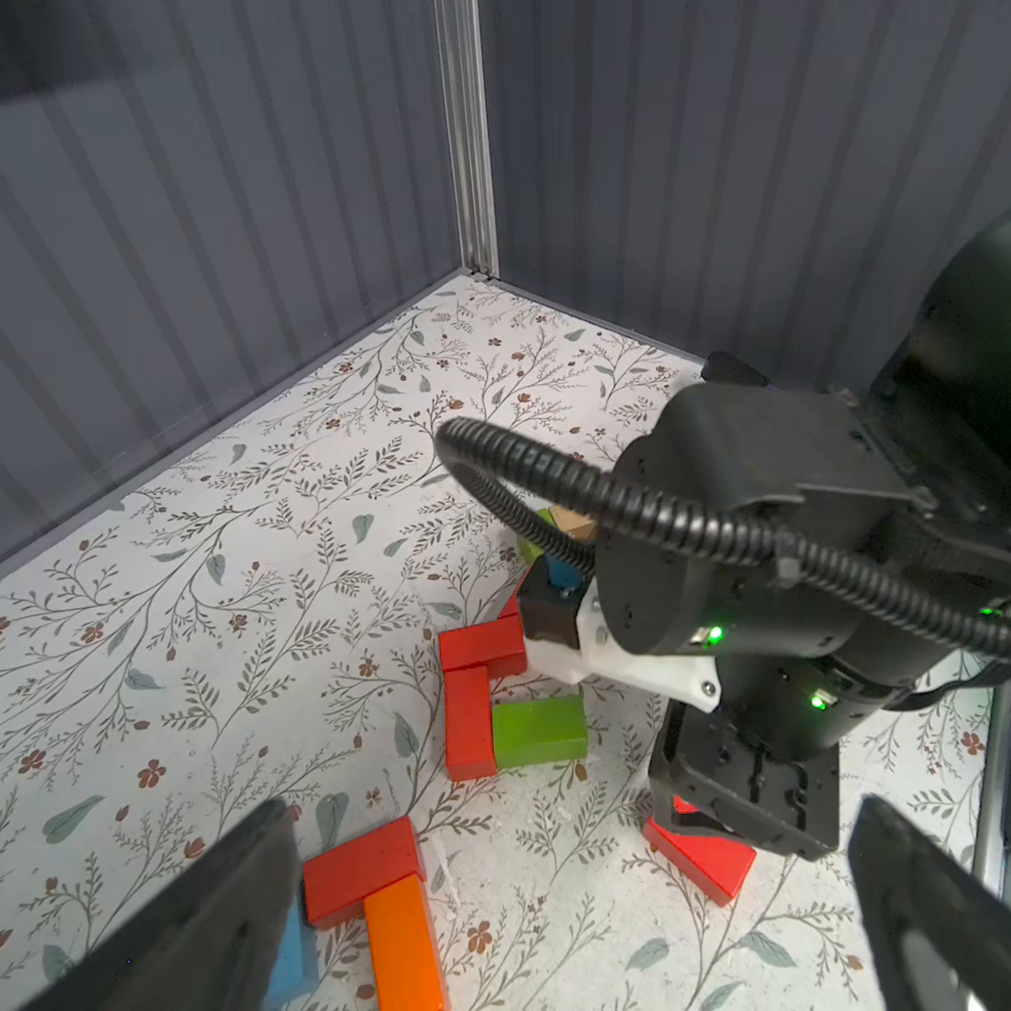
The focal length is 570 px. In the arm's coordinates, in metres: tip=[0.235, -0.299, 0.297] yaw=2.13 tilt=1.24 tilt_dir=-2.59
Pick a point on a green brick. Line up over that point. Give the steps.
Green brick: pixel (539, 731)
Spot straight below the gripper: (562, 1008)
Gap right in the image ≈ -0.015 m
Gap up in the image ≈ 0.125 m
Image right, in the arm's axes = (cos(yaw), sin(yaw)) = (cos(2.13), sin(2.13)) = (-0.531, 0.848)
Image up, in the arm's axes = (-sin(yaw), cos(yaw)) = (-0.848, -0.531)
Move = gap right × image right + gap up × image up = -0.015 × (-0.531, 0.848) + 0.125 × (-0.848, -0.531) = (-0.098, -0.079) m
Goal = tip + move = (0.235, -0.299) + (-0.098, -0.079) = (0.137, -0.378) m
Length of the move = √((-0.098)² + (-0.079)²) = 0.126 m
Already lined up (within 0.02 m)? 0.126 ≥ 0.02, so no
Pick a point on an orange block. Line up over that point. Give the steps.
Orange block: pixel (410, 956)
Spot straight below the gripper: (562, 1008)
Gap right in the image ≈ -0.078 m
Gap up in the image ≈ 0.017 m
Image right, in the arm's axes = (cos(yaw), sin(yaw)) = (cos(2.13), sin(2.13)) = (-0.531, 0.848)
Image up, in the arm's axes = (-sin(yaw), cos(yaw)) = (-0.848, -0.531)
Move = gap right × image right + gap up × image up = -0.078 × (-0.531, 0.848) + 0.017 × (-0.848, -0.531) = (0.027, -0.075) m
Goal = tip + move = (0.235, -0.299) + (0.027, -0.075) = (0.262, -0.374) m
Length of the move = √(0.027² + (-0.075)²) = 0.080 m
Already lined up (within 0.02 m)? 0.080 ≥ 0.02, so no
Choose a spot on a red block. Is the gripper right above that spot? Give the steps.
Red block: pixel (343, 875)
Spot straight below the gripper: (562, 1008)
Gap right in the image ≈ -0.120 m
Gap up in the image ≈ 0.051 m
Image right, in the arm's axes = (cos(yaw), sin(yaw)) = (cos(2.13), sin(2.13)) = (-0.531, 0.848)
Image up, in the arm's axes = (-sin(yaw), cos(yaw)) = (-0.848, -0.531)
Move = gap right × image right + gap up × image up = -0.120 × (-0.531, 0.848) + 0.051 × (-0.848, -0.531) = (0.020, -0.129) m
Goal = tip + move = (0.235, -0.299) + (0.020, -0.129) = (0.255, -0.428) m
Length of the move = √(0.020² + (-0.129)²) = 0.131 m
Lined up (within 0.02 m)? 0.131 ≥ 0.02, so no
